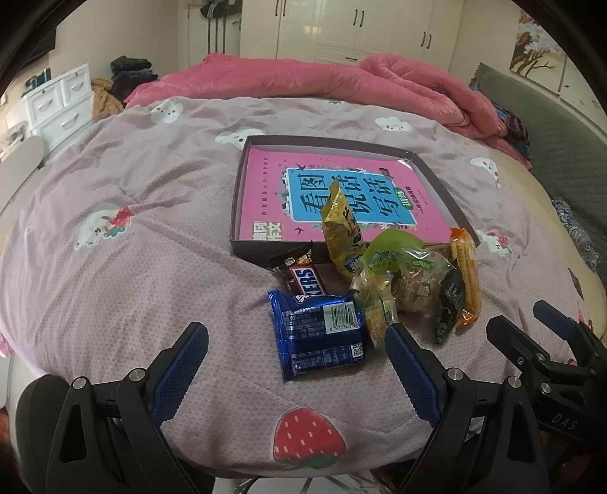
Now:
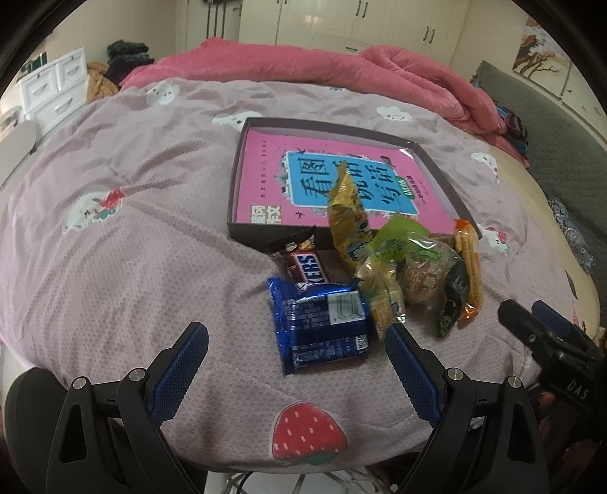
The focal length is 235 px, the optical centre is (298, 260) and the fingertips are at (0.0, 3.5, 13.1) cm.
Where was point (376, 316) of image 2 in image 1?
[371, 325]
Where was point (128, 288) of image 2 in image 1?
[139, 301]
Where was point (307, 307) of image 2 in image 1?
[304, 318]
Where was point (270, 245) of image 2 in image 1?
[270, 260]
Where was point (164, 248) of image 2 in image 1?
[171, 264]
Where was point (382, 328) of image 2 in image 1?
[376, 337]
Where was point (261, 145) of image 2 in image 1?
[263, 162]
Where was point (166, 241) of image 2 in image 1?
[174, 257]
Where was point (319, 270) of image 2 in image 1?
[316, 283]
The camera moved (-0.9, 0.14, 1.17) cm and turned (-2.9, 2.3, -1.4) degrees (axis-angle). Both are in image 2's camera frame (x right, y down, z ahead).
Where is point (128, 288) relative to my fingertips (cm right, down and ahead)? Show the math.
Same point in image 1: (139, 301)
Lens distortion: too large to triangulate
Estimated depth: about 16.4 cm
Right of the camera: about -14.8 cm
Down from the camera: about 2.4 cm
Offset = (right, down, depth) - fingertips = (-14.8, 2.4, 16.4) - (0.0, 3.5, 13.1) = (-14.8, -1.1, 3.3) cm
Between the fingers? no
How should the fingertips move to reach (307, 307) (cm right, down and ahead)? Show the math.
Same point in image 1: (304, 318)
Lens distortion: small
Corrected for the turn = (304, 318) rotated by (2.9, -2.3, 1.4) degrees = (293, 306)
Disparity in x = 293 - 307 = -14 px
Pixels from centre = 293 - 298 = -5 px
Depth = (focal length * move right - pixels from centre * move ahead) / disparity = (235 * (-0.9) - (-5) * 1.17) / (-14) = (-211.5 - (-5.85)) / (-14) = -205.65 / (-14) = 14.7 cm
Right of the camera = (x - centre x) * depth / focal length = (307 - 298) * 14.7 / 235 = 0.6 cm
Down from the camera = (y - centre y) * depth / focal length = (307 - 260) * 14.7 / 235 = 2.9 cm
Offset = (right, down, depth) - fingertips = (0.6, 2.9, 14.7) - (0.0, 3.5, 13.1) = (0.6, -0.6, 1.6) cm
Between the fingers? no
